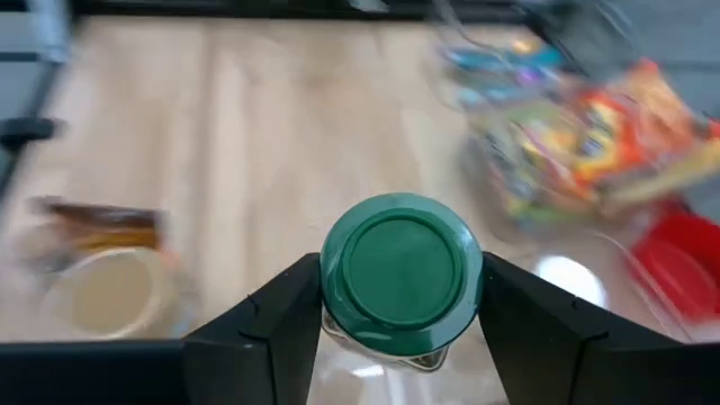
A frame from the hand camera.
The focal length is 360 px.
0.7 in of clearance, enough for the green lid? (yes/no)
No.
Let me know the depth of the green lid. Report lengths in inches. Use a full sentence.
Seen from the camera, the green lid lies at a depth of 3.7 in.
